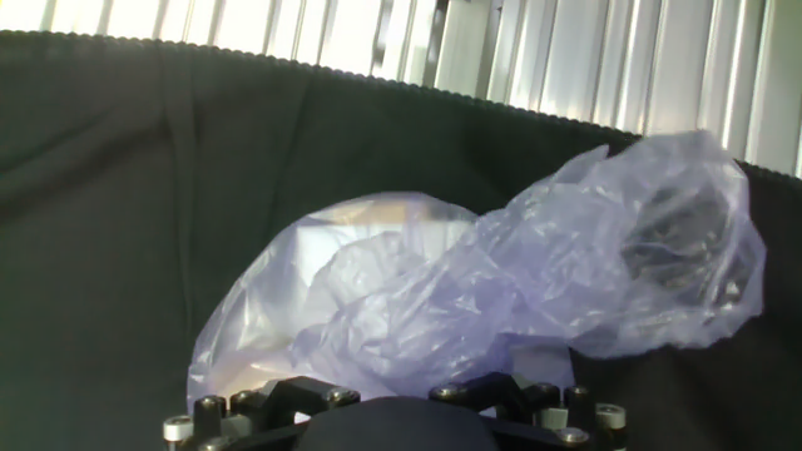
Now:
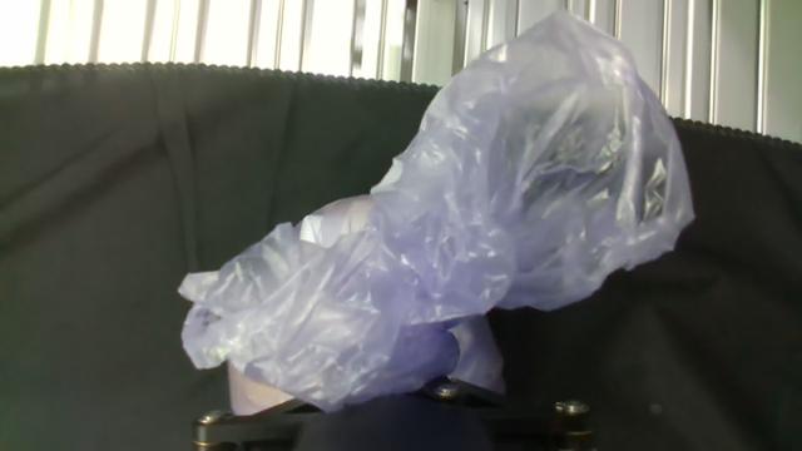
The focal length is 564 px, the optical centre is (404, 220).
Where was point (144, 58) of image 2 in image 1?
[156, 35]
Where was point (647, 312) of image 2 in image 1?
[661, 356]
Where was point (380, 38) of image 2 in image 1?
[405, 38]
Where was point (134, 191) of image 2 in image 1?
[131, 174]
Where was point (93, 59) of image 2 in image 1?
[102, 31]
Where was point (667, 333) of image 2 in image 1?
[680, 381]
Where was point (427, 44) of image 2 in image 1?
[455, 49]
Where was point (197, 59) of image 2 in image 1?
[211, 42]
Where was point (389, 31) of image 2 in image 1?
[415, 32]
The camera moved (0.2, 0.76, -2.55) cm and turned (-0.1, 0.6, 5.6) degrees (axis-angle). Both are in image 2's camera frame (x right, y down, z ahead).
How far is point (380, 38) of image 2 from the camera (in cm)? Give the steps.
Match in image 1: (405, 38)
Lens distortion: small
With the camera's turn undone = (405, 38) rotated by (0.1, -0.6, -5.6) degrees = (381, 38)
Shift in x = 381 - 380 = 1 px, too small to triangulate
Depth by eye ≈ 44.4 cm
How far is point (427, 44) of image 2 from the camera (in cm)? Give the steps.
Match in image 1: (455, 49)
Lens distortion: small
With the camera's turn undone = (455, 49) rotated by (0.1, -0.6, -5.6) degrees = (432, 44)
Shift in x = 432 - 427 = 5 px, too small to triangulate
Depth by eye ≈ 44.5 cm
